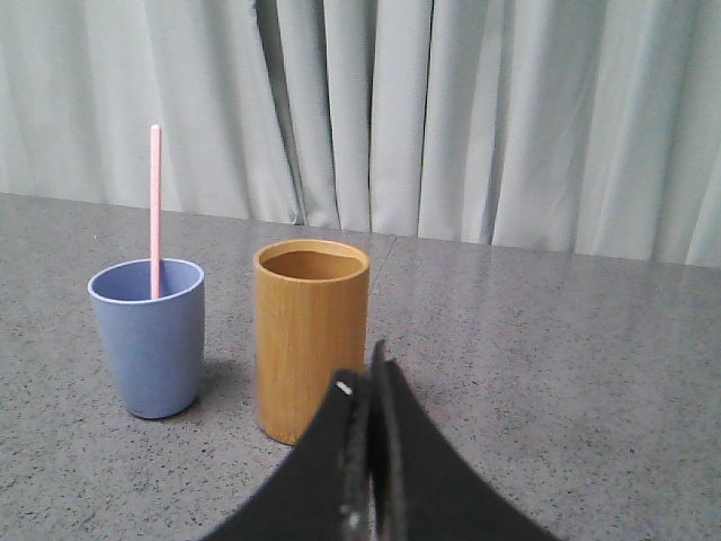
The longest side of the blue cup at column 148, row 337 is approximately 4.8 inches.
The blue cup at column 148, row 337 appears at a camera distance of 15.1 inches.
The depth of the chopstick at column 156, row 207 is 17.2 inches.
